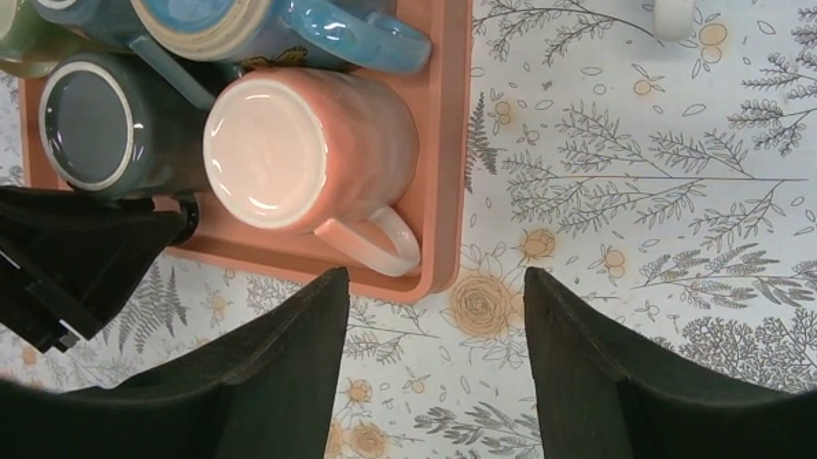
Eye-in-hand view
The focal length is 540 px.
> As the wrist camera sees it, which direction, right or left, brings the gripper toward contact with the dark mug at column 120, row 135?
left
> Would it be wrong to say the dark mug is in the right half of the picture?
yes
